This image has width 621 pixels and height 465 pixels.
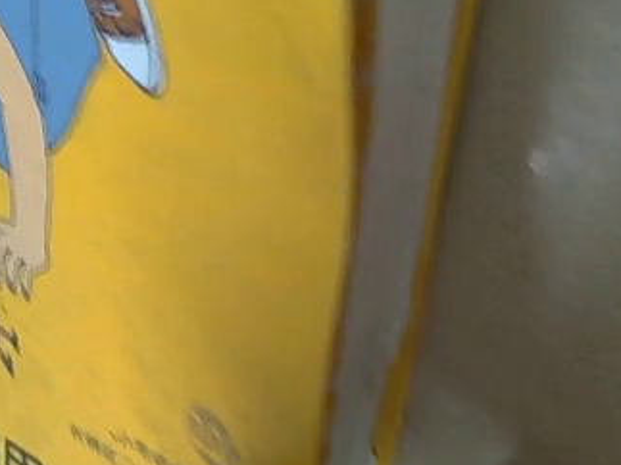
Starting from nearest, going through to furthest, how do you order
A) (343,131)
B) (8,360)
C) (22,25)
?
1. (343,131)
2. (22,25)
3. (8,360)

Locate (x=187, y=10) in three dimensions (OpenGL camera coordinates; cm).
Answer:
(-1.1, 2.0, -7.1)

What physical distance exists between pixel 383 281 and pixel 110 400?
0.05 meters

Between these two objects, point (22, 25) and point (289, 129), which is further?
point (22, 25)

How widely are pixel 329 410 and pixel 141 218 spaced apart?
3.1 cm

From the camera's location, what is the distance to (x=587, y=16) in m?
0.06

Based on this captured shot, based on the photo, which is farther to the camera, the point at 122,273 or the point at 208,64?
the point at 122,273

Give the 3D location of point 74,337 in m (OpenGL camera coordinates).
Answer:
(-0.033, -0.015, -0.108)

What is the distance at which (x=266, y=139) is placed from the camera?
0.231ft

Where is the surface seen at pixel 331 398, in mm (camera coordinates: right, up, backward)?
(2, -17, -78)

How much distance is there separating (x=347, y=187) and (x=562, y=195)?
0.02 meters

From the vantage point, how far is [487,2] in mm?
68

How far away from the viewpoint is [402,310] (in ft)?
0.27

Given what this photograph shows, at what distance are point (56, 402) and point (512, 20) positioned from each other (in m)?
0.09

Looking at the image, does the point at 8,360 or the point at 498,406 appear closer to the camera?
the point at 498,406

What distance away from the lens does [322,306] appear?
73 millimetres

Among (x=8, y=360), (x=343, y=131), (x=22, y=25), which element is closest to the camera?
(x=343, y=131)

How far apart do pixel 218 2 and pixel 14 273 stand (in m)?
0.06

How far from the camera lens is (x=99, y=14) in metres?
0.08

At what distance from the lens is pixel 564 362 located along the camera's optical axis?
2.96 inches

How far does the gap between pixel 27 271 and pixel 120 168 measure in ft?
0.11

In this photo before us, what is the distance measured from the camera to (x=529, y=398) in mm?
79

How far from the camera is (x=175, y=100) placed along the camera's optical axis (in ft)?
0.25
